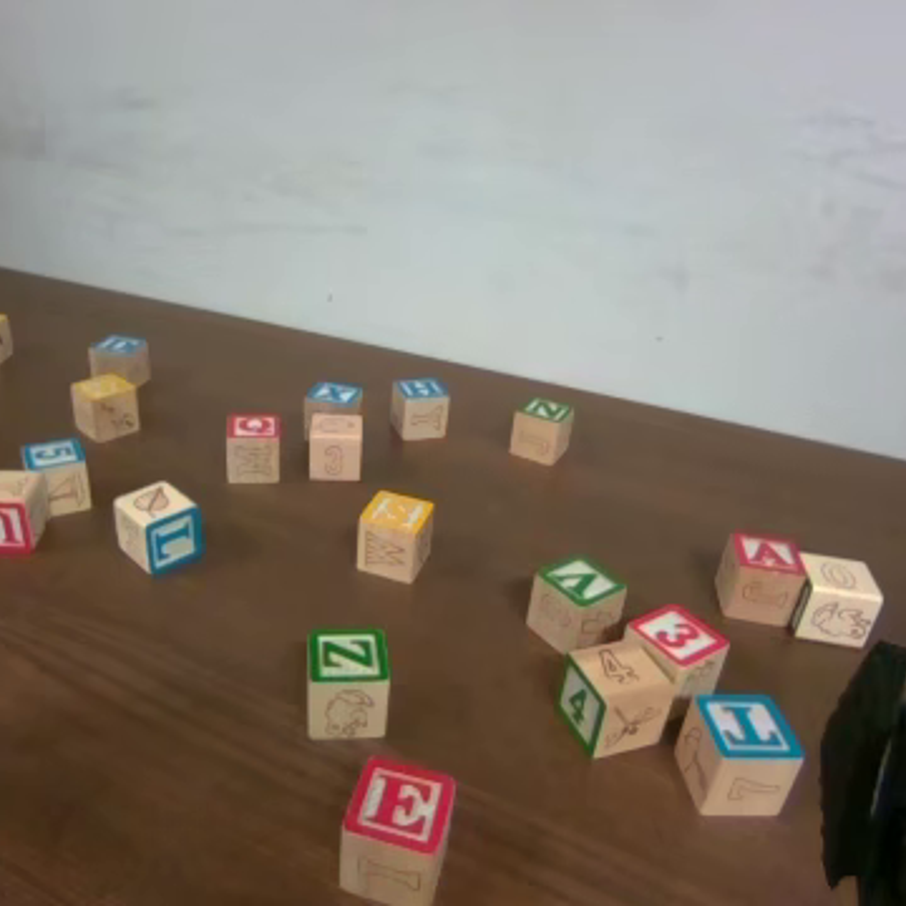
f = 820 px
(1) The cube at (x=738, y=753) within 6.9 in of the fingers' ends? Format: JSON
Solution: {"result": false}
